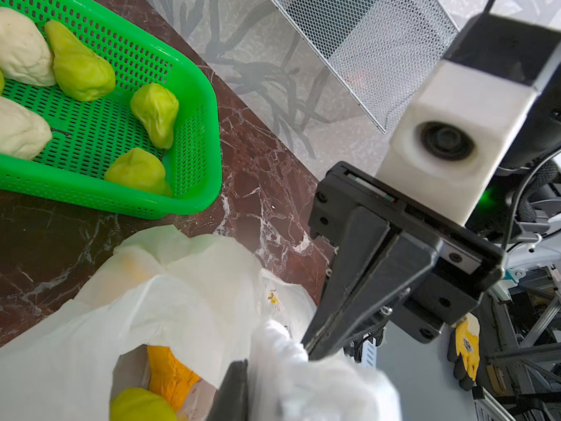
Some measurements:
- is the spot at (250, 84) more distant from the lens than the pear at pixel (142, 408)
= Yes.
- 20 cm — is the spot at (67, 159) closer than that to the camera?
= No.
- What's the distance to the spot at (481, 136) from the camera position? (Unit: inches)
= 3.8
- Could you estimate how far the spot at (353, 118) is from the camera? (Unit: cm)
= 70.3
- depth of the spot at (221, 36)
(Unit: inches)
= 26.6
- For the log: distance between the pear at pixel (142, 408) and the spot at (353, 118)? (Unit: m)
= 0.667
